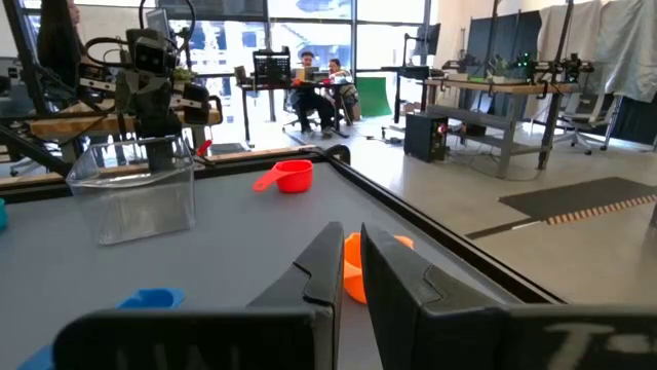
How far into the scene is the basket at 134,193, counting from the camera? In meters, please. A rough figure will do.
0.45 m or so.
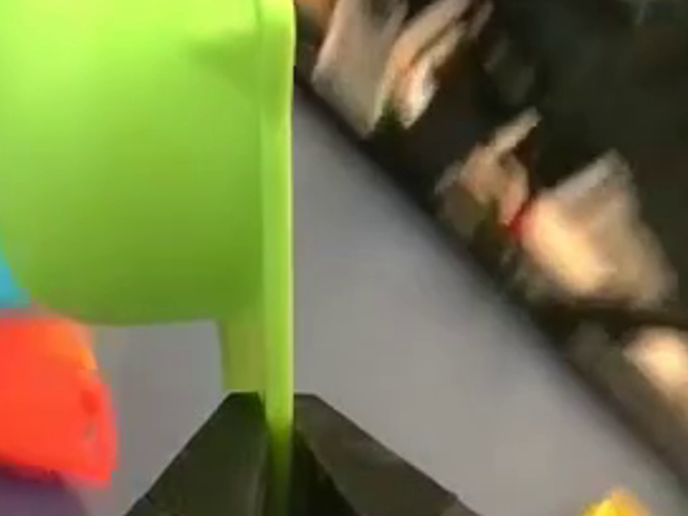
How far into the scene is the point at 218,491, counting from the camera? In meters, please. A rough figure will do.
0.07 m or so.
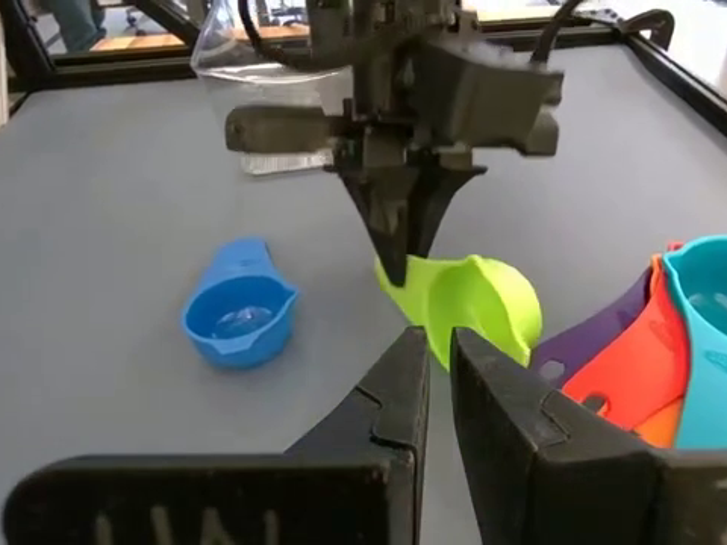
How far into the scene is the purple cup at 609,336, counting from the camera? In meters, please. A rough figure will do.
0.22 m or so.
